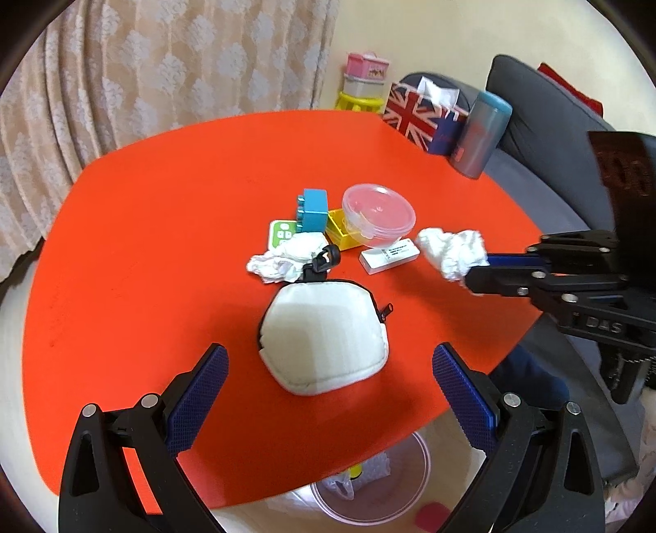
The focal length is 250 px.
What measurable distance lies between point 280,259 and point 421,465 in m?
0.504

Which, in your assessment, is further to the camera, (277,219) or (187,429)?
(277,219)

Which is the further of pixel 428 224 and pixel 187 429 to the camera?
pixel 428 224

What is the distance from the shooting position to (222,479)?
0.334 feet

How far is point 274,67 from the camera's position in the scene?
84.9 centimetres

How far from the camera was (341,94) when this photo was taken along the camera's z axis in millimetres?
1215

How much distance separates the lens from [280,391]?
143 millimetres

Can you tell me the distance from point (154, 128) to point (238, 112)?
1.357ft

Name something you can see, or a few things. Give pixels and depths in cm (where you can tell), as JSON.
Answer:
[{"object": "yellow box", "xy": [340, 230], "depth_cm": 20.9}, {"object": "white zip pouch", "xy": [323, 340], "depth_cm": 14.9}, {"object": "green card", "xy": [282, 234]}, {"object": "white rectangular box", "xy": [390, 256], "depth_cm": 21.2}, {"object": "clear plastic bowl", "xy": [379, 213]}, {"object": "Union Jack tissue box", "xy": [422, 113], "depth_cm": 36.1}]

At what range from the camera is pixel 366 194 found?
0.657 ft

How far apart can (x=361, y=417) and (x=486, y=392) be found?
0.312 feet

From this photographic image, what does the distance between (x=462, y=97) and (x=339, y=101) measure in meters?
1.104

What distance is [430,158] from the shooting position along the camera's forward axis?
0.383 metres

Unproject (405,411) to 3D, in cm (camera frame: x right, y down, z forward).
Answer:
(5.1, 9.0, 14.4)

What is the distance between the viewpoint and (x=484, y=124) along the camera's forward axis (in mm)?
291

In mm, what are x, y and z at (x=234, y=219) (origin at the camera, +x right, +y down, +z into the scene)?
(-90, -53, 222)

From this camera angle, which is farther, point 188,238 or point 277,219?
point 277,219

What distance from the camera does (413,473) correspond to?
37.5 centimetres
